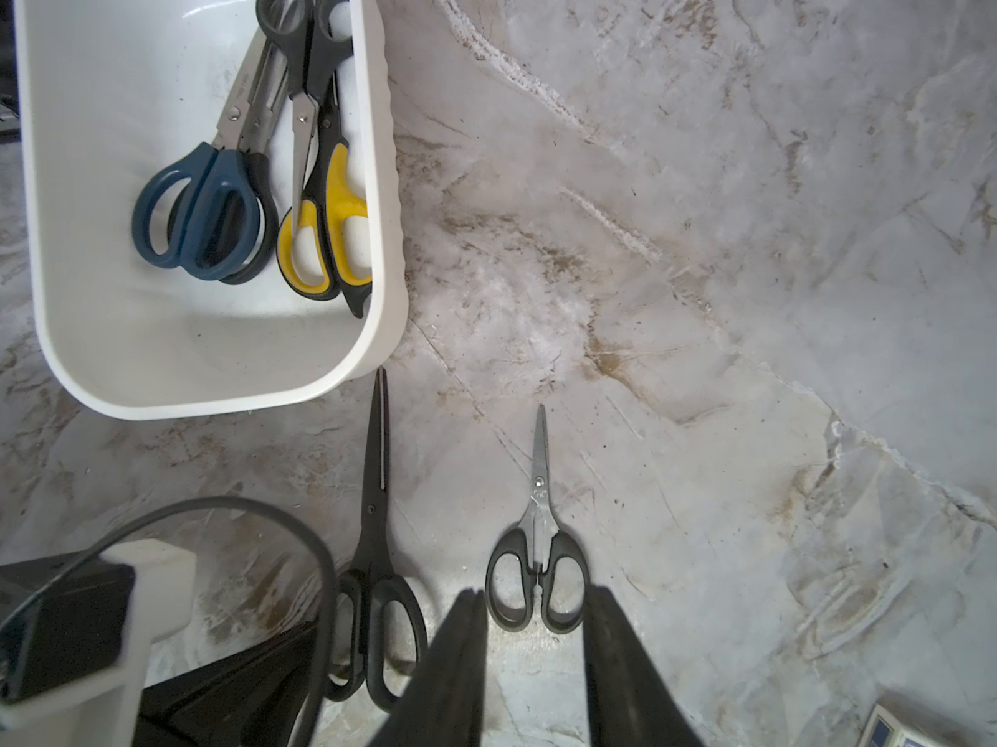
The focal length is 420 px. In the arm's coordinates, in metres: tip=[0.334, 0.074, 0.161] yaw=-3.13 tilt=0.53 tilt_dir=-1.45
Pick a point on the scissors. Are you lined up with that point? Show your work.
Scissors: pixel (522, 543)
Where the gripper would land: (556, 483)
Offset right in the image ≈ -0.019 m
Offset up in the image ≈ -0.031 m
Image right, in the arm's axes = (cos(yaw), sin(yaw)) = (cos(-3.13), sin(-3.13)) = (-1.000, -0.012)
Image up, in the arm's axes = (-sin(yaw), cos(yaw)) = (0.012, -1.000)
Move = offset right · image right + offset up · image up = -0.019 · (-1.000, -0.012) + (-0.031) · (0.012, -1.000) = (0.019, 0.031) m
Target = tip + move = (0.334, 0.074) + (0.019, 0.031) = (0.353, 0.105) m
Length of the move = √(0.019² + 0.031²) = 0.036 m
Lined up (within 0.02 m)? 0.036 ≥ 0.02, so no
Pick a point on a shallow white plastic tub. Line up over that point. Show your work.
Shallow white plastic tub: pixel (161, 343)
Where the gripper would land: (556, 483)
Offset right in the image ≈ -0.223 m
Offset up in the image ≈ 0.074 m
Image right, in the arm's axes = (cos(yaw), sin(yaw)) = (cos(-3.13), sin(-3.13)) = (-1.000, -0.012)
Image up, in the arm's axes = (-sin(yaw), cos(yaw)) = (0.012, -1.000)
Move = offset right · image right + offset up · image up = -0.223 · (-1.000, -0.012) + 0.074 · (0.012, -1.000) = (0.224, -0.071) m
Target = tip + move = (0.334, 0.074) + (0.224, -0.071) = (0.558, 0.003) m
Length of the move = √(0.224² + (-0.071)²) = 0.235 m
Already lined up (within 0.02 m)? 0.235 ≥ 0.02, so no
